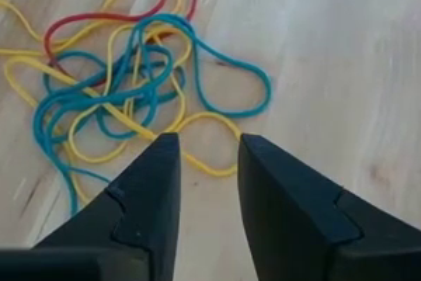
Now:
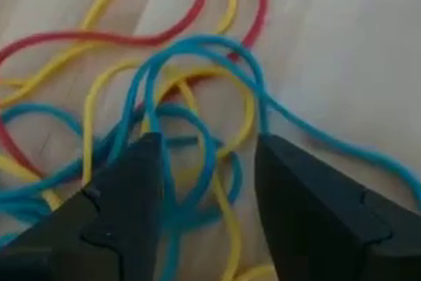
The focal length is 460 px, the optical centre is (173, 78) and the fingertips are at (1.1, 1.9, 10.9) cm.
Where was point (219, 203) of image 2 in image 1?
[176, 88]
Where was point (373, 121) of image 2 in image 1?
[247, 50]
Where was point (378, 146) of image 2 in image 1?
[249, 60]
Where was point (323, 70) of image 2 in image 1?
[223, 29]
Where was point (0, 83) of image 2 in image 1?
[53, 41]
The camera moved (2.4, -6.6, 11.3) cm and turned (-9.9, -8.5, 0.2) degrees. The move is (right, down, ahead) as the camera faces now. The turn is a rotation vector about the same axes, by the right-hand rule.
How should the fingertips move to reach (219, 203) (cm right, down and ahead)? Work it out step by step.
In image 1: (176, 88)
Lens distortion: small
Without the rotation = (176, 88) rotated by (9.9, 8.5, -0.2) degrees = (245, 7)
Shift in y = 7 − 203 = -196 px
Pixels from centre = 7 − 78 = -71 px
Depth = (focal length × move down − pixels from centre × move ahead) / shift = (460 × (-6.6) − (-71) × 11.3) / (-196) = (-3036 − (-802.3)) / (-196) = -2233.7 / (-196) = 11.4 cm
Right of the camera = (x − centre x) × depth / focal length = (219 − 173) × 11.4 / 460 = 1.1 cm
Down from the camera = (y − centre y) × depth / focal length = (203 − 78) × 11.4 / 460 = 3.1 cm
From the fingertips = (right, down, depth) − fingertips = (1.1, 3.1, 11.4) − (1.1, 1.9, 10.9) = (0.0, 1.2, 0.5) cm
Between the fingers? maybe
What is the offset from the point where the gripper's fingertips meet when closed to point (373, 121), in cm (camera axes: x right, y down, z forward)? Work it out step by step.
In image 1: (247, 50)
Lens distortion: small
Without the rotation = (247, 50) rotated by (9.9, 8.5, -0.2) degrees = (322, -35)
Shift in y = -35 − 121 = -156 px
Pixels from centre = -35 − 78 = -113 px
Depth = (focal length × move down − pixels from centre × move ahead) / shift = (460 × (-6.6) − (-113) × 11.3) / (-156) = (-3036 − (-1276.9)) / (-156) = -1759.1 / (-156) = 11.3 cm
Right of the camera = (x − centre x) × depth / focal length = (373 − 173) × 11.3 / 460 = 4.9 cm
Down from the camera = (y − centre y) × depth / focal length = (121 − 78) × 11.3 / 460 = 1.1 cm
From the fingertips = (right, down, depth) − fingertips = (4.9, 1.1, 11.3) − (1.1, 1.9, 10.9) = (3.8, -0.8, 0.4) cm
Between the fingers? maybe
